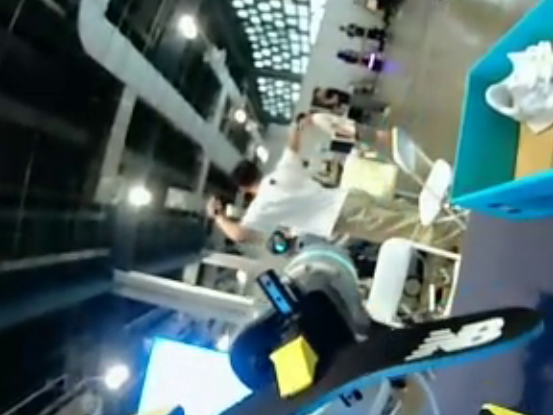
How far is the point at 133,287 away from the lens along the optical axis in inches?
261.65

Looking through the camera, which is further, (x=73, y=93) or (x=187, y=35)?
(x=187, y=35)

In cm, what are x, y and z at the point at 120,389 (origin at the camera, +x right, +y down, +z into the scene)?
(-309.3, 329.4, 673.7)

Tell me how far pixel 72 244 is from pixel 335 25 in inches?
237.72

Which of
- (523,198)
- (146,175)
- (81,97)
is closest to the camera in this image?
(523,198)

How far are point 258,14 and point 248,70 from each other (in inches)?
48.66

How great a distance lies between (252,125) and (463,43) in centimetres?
531.1

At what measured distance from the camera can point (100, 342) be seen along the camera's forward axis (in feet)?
21.411

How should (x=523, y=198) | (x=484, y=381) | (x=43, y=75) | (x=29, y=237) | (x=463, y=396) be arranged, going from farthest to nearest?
(x=29, y=237) → (x=43, y=75) → (x=463, y=396) → (x=484, y=381) → (x=523, y=198)

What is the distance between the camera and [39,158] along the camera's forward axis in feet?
16.215

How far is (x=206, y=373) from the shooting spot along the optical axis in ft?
6.305

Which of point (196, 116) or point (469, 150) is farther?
point (196, 116)

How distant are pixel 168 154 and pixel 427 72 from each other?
5.165 metres

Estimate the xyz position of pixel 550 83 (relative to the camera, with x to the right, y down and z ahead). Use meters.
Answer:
(0.411, -0.211, 0.504)

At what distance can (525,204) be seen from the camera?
21.88 inches

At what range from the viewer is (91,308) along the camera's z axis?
628.5 cm

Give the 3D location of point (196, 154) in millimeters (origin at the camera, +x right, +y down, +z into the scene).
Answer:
(-1703, -1141, 8479)

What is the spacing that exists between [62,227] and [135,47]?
3105mm

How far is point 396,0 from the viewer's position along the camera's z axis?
22.185 feet

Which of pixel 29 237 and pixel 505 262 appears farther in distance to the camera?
pixel 29 237

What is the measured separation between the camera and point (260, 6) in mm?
7502

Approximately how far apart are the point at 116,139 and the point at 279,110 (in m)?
3.427

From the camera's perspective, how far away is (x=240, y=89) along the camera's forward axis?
846.4 centimetres
